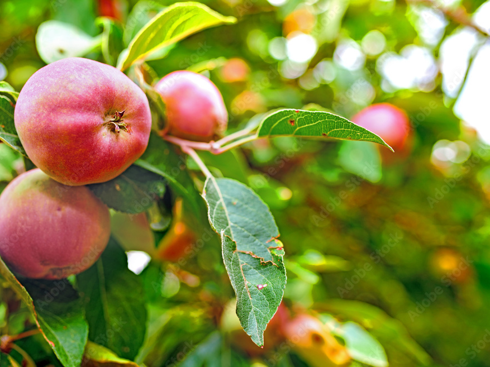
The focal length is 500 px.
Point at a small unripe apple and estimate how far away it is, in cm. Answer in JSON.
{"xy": [82, 121], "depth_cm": 21.7}
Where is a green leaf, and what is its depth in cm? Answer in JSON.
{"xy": [248, 251], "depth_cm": 24.3}
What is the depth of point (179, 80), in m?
0.299
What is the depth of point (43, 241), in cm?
25.0
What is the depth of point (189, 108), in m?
0.294
